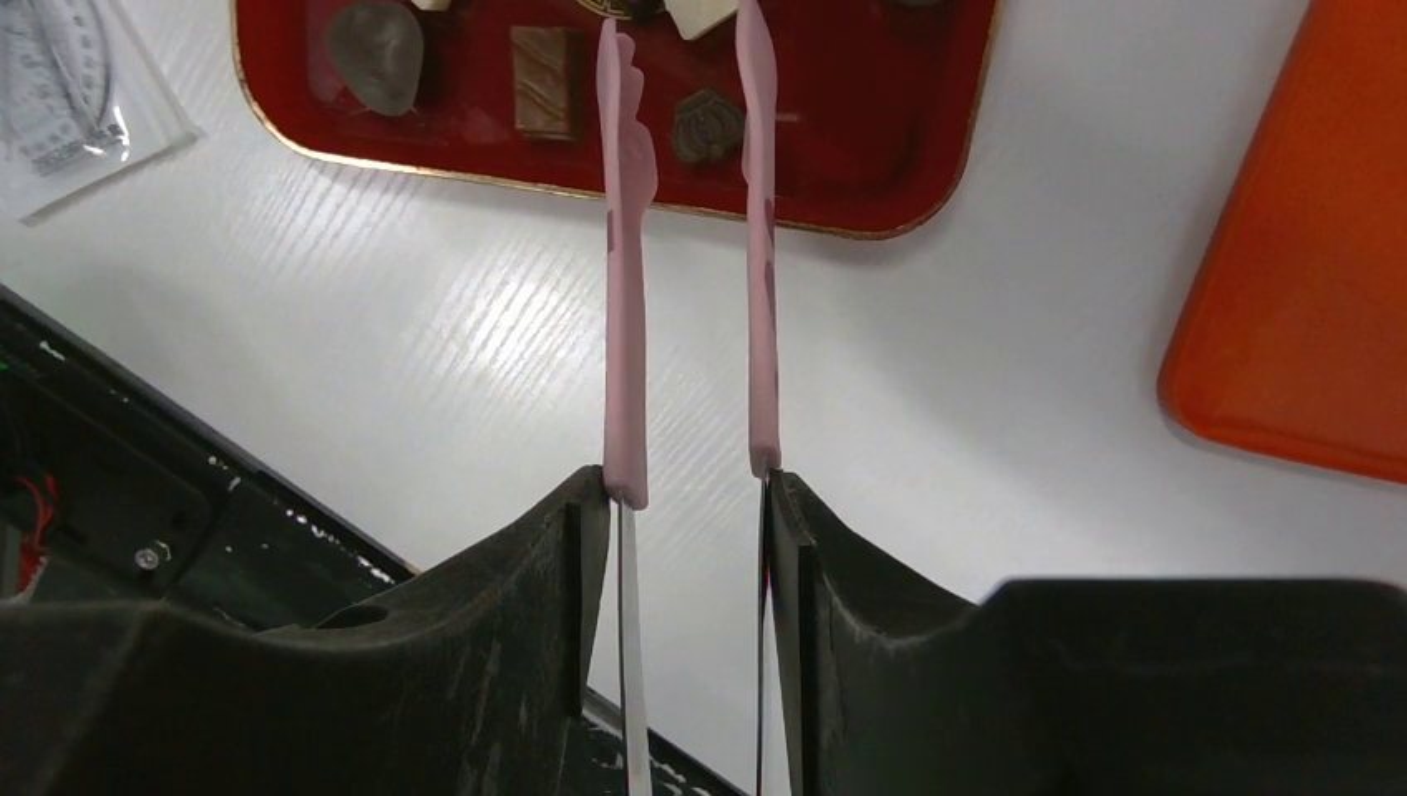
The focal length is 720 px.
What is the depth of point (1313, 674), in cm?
3.2
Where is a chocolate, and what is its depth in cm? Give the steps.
Location: (545, 45)
Edges: (515, 83), (578, 83)
Span in pixels = 578 - 515 = 63 px
Real span ≈ 2.0 cm
Depth = focal length · real span / span in pixels = 720 · 2.0 / 63 = 22.9 cm
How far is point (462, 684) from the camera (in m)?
0.06
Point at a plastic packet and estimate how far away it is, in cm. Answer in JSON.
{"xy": [90, 111], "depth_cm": 25.8}
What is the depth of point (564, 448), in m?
0.29
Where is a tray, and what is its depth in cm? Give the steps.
Location: (1286, 355)
Edges: (1284, 65), (1284, 456)
Span in pixels = 456 - 65 = 391 px
Real span ≈ 14.1 cm
Depth = focal length · real span / span in pixels = 720 · 14.1 / 391 = 26.0 cm
